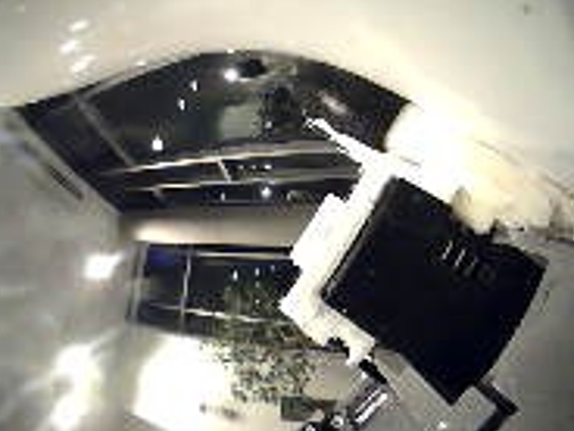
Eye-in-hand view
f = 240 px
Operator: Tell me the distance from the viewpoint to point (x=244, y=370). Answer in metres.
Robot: 2.125
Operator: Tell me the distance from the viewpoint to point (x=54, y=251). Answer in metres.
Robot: 2.307
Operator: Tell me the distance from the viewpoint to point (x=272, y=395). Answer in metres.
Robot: 2.014
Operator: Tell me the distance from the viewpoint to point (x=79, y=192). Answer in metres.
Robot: 2.698
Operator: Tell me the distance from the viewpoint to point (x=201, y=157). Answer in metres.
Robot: 2.590
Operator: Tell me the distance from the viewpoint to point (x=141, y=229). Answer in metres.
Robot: 3.337
